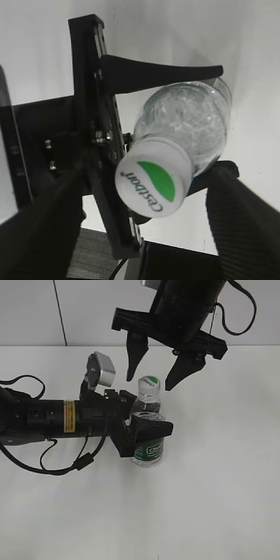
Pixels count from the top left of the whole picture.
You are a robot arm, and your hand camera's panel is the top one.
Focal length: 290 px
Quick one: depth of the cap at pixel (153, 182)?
Close to 11.7 cm.
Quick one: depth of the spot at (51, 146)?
Close to 15.5 cm.
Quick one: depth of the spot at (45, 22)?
Close to 30.6 cm.
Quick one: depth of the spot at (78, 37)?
Close to 17.5 cm.
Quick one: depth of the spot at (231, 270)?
Close to 9.6 cm.
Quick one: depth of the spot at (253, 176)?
Close to 29.4 cm.
